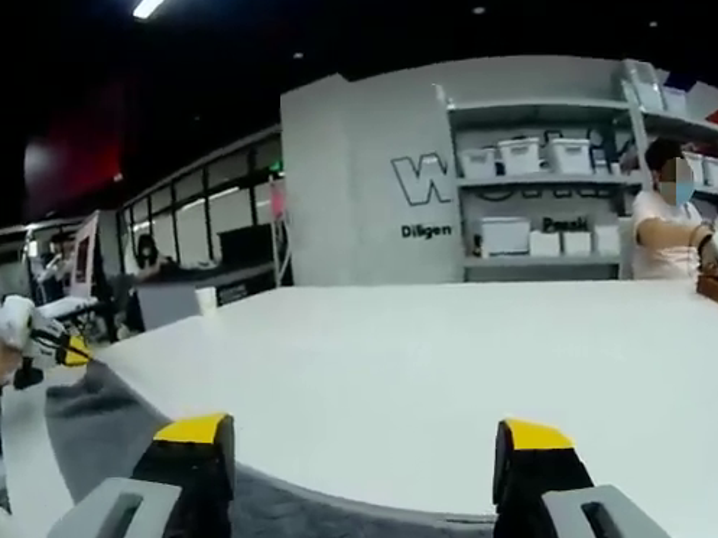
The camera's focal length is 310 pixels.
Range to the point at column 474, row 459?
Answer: Approx. 22.1 centimetres.
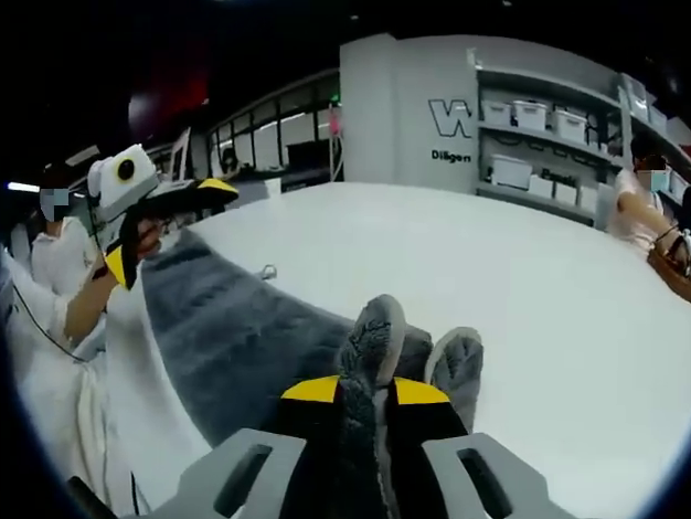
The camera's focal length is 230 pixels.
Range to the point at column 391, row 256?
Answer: Approx. 37.1 centimetres.
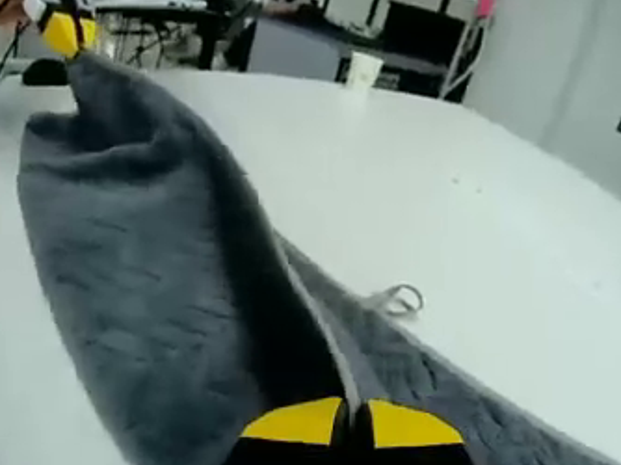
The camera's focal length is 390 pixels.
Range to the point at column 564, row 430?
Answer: Approx. 18.4 centimetres.
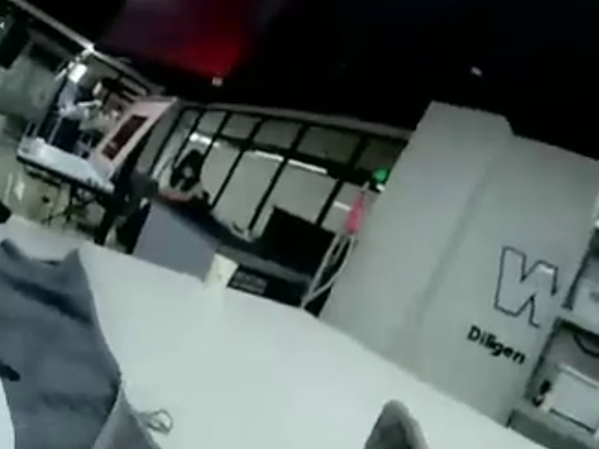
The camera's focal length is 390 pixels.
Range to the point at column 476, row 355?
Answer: Approx. 246.1 centimetres.
